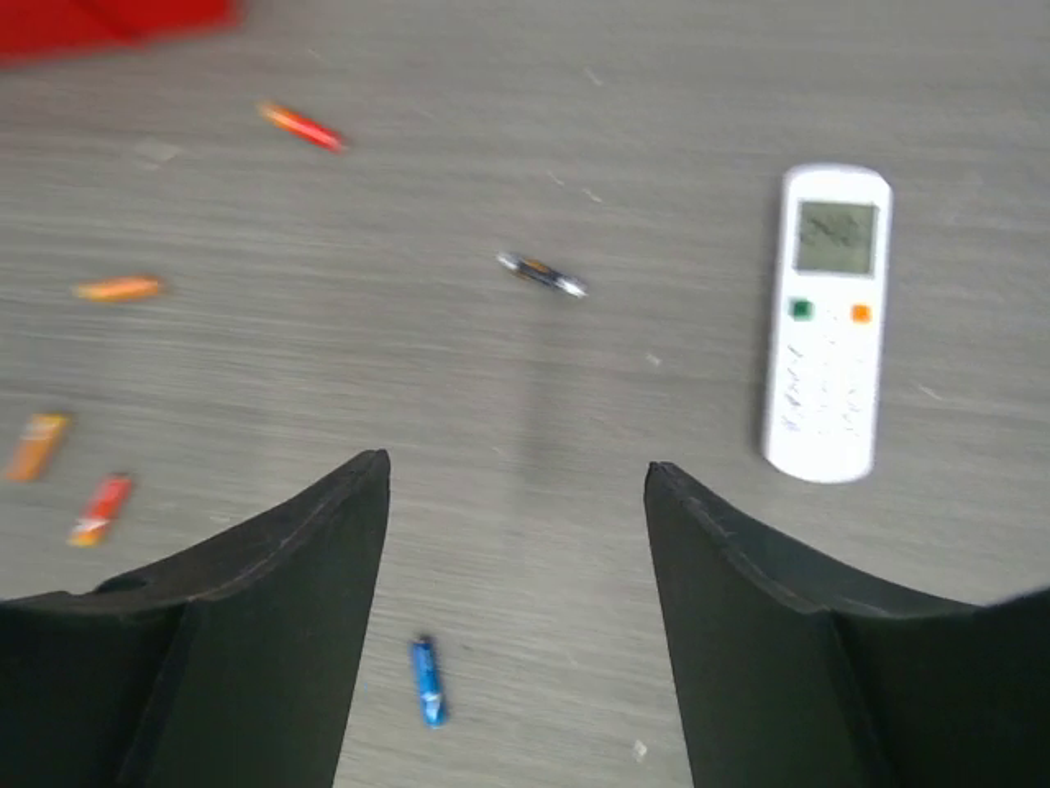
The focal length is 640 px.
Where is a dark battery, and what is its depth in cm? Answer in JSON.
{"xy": [542, 273], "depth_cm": 32.4}
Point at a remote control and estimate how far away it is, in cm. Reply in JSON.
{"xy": [829, 320], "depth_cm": 29.7}
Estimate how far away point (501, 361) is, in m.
0.33
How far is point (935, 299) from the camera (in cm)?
30.7
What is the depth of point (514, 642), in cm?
32.5
